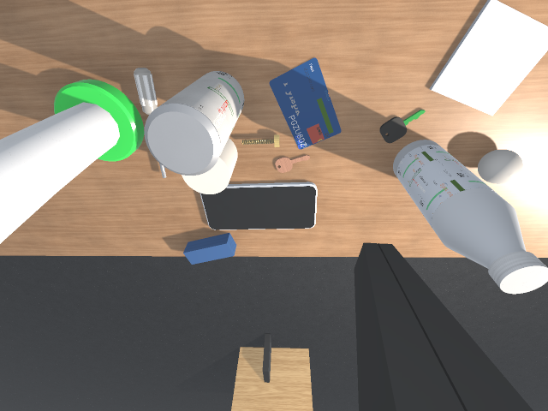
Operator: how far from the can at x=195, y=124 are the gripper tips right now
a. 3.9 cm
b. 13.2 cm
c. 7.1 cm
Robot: b
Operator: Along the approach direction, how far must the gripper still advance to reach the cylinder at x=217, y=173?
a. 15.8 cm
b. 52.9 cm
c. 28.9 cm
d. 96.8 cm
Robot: a
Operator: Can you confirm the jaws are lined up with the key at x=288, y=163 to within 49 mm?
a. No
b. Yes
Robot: a
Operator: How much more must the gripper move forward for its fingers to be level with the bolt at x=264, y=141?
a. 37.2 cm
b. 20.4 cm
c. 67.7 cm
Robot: b
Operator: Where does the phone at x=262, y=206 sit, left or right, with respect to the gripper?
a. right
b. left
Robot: b
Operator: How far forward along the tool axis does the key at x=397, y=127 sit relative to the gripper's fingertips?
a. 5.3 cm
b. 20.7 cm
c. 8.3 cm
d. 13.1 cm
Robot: b
